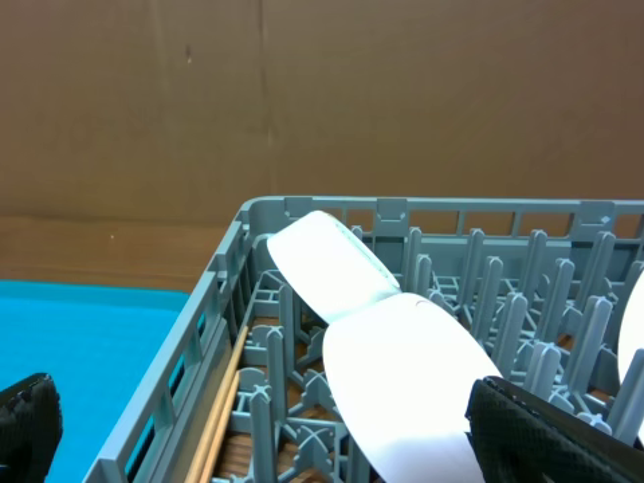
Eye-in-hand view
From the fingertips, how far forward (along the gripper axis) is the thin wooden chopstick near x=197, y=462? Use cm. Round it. I'd say 11cm.
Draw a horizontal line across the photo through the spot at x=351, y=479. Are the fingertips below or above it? In the photo, the fingertips are above the spot at x=351, y=479.
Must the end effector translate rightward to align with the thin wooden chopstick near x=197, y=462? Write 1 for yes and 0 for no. 0
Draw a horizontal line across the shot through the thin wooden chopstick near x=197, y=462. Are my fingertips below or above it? The fingertips appear above the thin wooden chopstick near x=197, y=462 in the shot.
